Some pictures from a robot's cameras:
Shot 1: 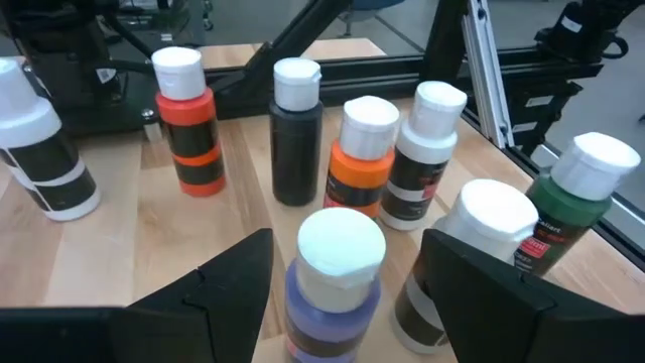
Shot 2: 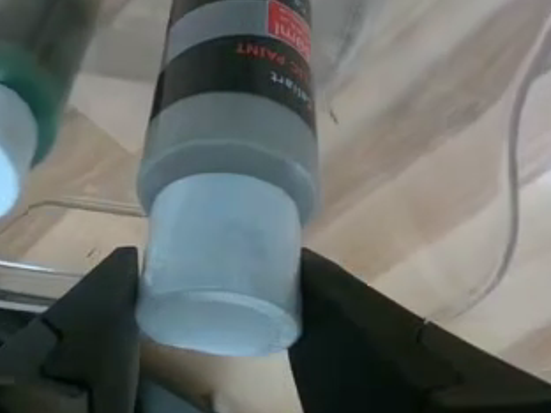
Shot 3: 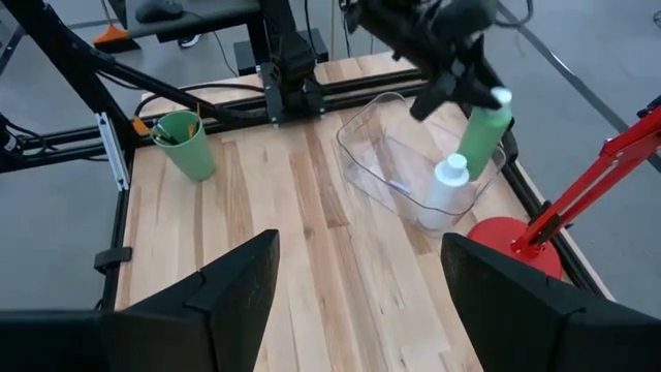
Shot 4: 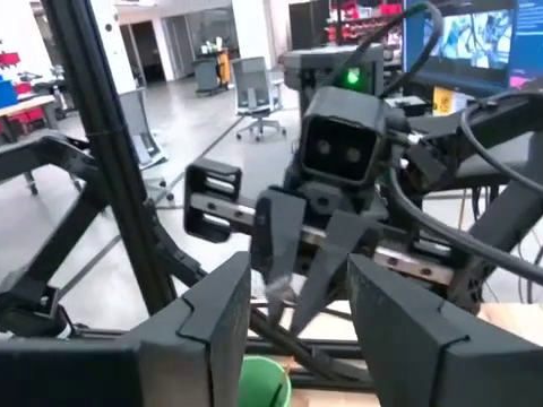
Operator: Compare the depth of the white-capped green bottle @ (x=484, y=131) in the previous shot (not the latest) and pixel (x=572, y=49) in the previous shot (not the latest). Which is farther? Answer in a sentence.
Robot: That would be pixel (x=572, y=49) in the previous shot (not the latest).
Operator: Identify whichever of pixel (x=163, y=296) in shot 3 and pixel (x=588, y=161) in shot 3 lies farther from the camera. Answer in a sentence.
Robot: Pixel (x=588, y=161) in shot 3, it's more distant.
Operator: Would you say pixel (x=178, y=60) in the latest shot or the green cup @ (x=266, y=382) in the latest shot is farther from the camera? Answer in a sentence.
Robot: Pixel (x=178, y=60) in the latest shot sits farther back.
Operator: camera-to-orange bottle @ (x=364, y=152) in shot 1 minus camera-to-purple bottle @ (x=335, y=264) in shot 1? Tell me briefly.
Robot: Around 6.7 cm, I think.
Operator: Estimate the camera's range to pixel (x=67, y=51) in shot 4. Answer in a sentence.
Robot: Its depth is about 34.5 cm.
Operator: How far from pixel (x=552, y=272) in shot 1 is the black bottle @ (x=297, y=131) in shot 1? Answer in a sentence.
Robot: It comes to 19.1 cm.
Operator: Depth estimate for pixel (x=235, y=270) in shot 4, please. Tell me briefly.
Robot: 9.1 cm.
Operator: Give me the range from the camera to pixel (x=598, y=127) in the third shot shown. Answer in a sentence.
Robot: It's 186.8 cm away.
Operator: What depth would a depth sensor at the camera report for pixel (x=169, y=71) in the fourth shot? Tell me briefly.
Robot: Roughly 553.1 cm from the viewpoint.
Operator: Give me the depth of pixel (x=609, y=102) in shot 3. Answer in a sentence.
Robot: Pixel (x=609, y=102) in shot 3 sits about 198.3 cm away.
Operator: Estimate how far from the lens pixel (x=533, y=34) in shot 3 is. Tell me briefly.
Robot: Maybe 240.0 cm.
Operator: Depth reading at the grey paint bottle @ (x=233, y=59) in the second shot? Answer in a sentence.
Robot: The depth is 10.6 cm.
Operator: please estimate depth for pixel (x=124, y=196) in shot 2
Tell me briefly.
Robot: Estimated at 24.4 cm.
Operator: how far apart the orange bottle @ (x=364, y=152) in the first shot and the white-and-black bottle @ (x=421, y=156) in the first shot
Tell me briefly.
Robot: ~4.6 cm
